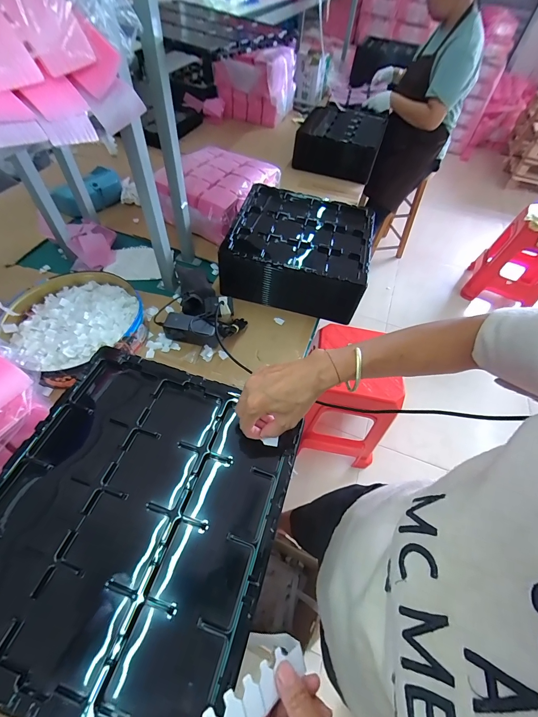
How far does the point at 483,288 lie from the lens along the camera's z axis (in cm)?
186.1

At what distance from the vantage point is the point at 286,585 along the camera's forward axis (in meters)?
1.026

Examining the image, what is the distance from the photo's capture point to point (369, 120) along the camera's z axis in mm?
1439

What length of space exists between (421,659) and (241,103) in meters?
1.910

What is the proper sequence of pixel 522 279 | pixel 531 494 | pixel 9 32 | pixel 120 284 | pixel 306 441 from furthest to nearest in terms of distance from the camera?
pixel 522 279, pixel 306 441, pixel 120 284, pixel 9 32, pixel 531 494

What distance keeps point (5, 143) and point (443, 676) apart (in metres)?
0.642

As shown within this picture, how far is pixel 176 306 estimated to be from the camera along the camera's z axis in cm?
83.4

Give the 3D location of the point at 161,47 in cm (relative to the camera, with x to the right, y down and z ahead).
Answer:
(-20.1, -57.7, 57.6)

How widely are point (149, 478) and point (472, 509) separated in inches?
21.67

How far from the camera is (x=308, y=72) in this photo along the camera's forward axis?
161.8 cm

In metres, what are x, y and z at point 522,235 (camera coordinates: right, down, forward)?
(1.380, -0.667, 1.695)

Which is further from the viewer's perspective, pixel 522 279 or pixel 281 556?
pixel 522 279

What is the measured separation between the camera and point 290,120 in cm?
156.7

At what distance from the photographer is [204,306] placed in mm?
746

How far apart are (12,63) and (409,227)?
2.123 meters

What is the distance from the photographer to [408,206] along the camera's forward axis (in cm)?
189.9

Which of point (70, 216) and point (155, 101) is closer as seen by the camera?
point (155, 101)

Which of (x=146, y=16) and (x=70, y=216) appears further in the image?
(x=70, y=216)

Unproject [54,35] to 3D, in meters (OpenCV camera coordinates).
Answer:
(-0.266, -0.400, 0.383)

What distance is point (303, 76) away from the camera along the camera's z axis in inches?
63.21

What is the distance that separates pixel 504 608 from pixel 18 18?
74.1cm

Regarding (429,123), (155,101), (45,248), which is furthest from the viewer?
(429,123)

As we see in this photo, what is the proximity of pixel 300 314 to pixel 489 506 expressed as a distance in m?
0.675
